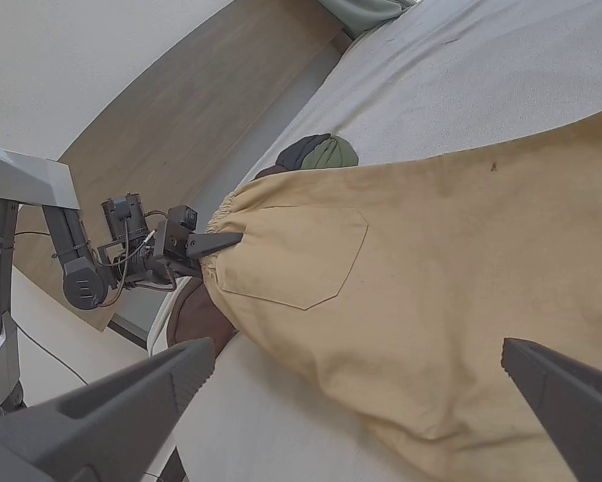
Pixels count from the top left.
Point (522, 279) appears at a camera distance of 17.4 cm.
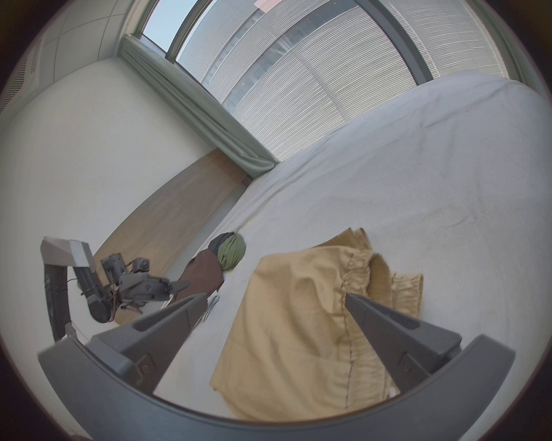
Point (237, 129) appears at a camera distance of 108.6 cm.
